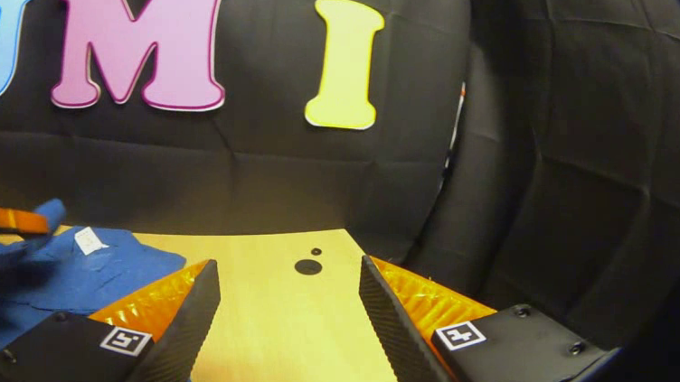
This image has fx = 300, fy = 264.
Question: Give the depth of the spot at pixel (483, 247) relative to the camera. Use cm. Round it.
Answer: 72cm

Question: Give the depth of the spot at pixel (212, 57) relative to the camera. Use cm. Round it.
Answer: 41cm

Question: Give the depth of the spot at pixel (379, 155) relative to the camera. Use cm. Round it.
Answer: 67cm

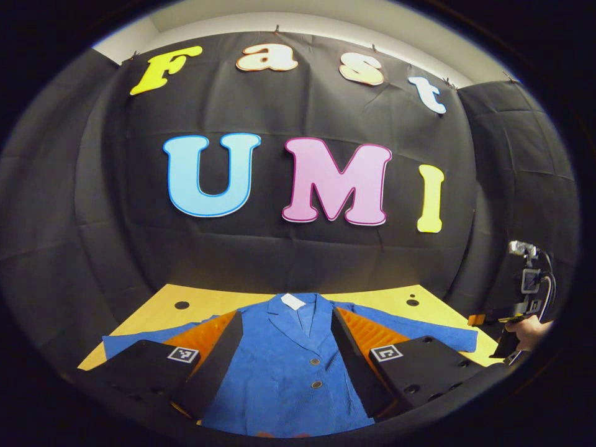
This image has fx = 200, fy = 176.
Question: Give the depth of the spot at pixel (241, 218) relative to the camera. Use cm. Round it.
Answer: 60cm

Question: Give the depth of the spot at pixel (379, 283) relative to the camera. Use cm. Round it.
Answer: 70cm

Question: Give the depth of the spot at pixel (194, 305) relative to the camera. Use cm. Round it.
Answer: 50cm

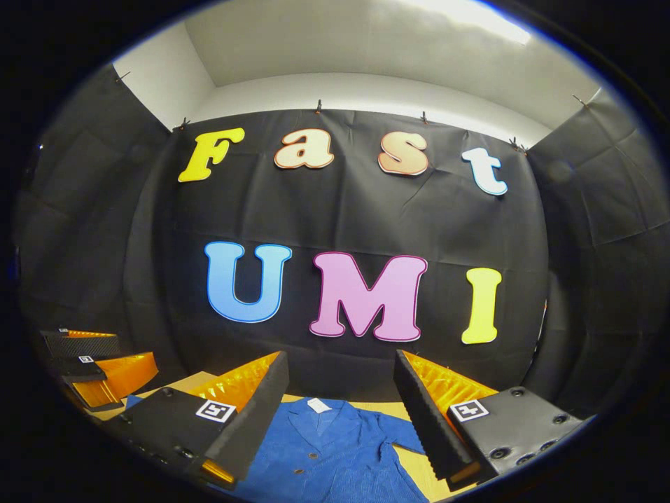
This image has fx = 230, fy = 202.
Question: Give the depth of the spot at pixel (454, 227) relative to the camera. Use cm. Round it.
Answer: 72cm

Question: Give the depth of the spot at pixel (441, 217) relative to the camera. Use cm. Round it.
Answer: 73cm

Question: Give the depth of the spot at pixel (222, 120) relative to the camera. Use cm. Round it.
Answer: 91cm

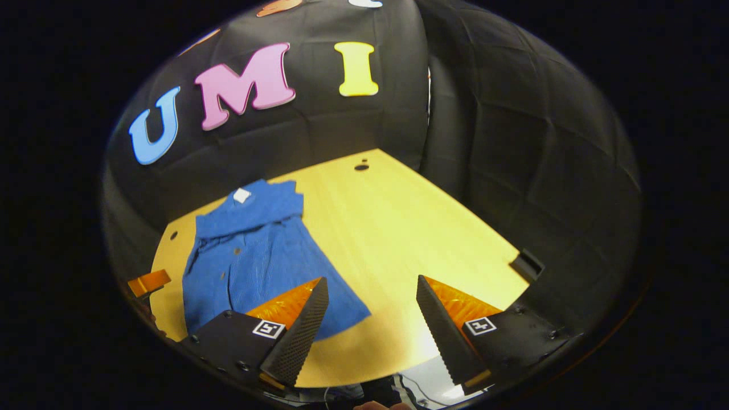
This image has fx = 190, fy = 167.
Question: Give the depth of the spot at pixel (406, 130) relative to the camera. Use cm. Round it.
Answer: 77cm

Question: Give the depth of the spot at pixel (508, 205) relative to the camera. Use cm. Round it.
Answer: 61cm

Question: Give the depth of the spot at pixel (435, 191) relative to the camera. Use cm. Round it.
Answer: 48cm

